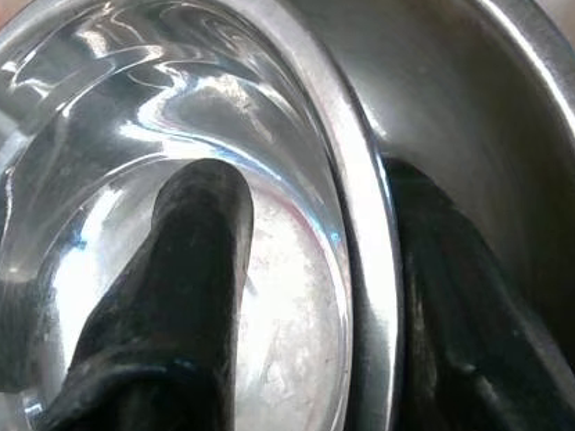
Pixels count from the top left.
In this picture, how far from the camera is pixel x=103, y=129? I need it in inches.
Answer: 5.9 inches.
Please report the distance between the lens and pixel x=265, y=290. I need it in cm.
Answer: 13.5 centimeters.
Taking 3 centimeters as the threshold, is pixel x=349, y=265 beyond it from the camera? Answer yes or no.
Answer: Yes.
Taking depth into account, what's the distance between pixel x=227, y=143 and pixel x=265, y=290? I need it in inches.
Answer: 1.5 inches.
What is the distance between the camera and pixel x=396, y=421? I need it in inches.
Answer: 2.3 inches.
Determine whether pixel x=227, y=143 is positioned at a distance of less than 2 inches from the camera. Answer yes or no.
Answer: No.
